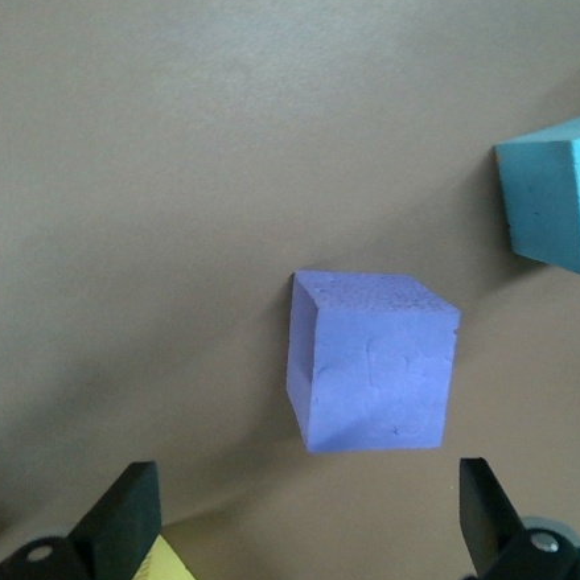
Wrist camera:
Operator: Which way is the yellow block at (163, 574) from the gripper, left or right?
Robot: Left
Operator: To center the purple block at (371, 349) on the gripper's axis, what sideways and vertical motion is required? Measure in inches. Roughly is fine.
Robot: Right: 1in, up: 1in
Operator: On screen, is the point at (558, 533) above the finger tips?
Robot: No
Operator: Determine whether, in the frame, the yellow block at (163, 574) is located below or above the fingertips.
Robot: Below
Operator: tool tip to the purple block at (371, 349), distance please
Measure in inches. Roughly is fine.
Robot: 2in
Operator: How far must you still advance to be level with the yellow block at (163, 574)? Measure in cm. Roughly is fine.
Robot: 7cm
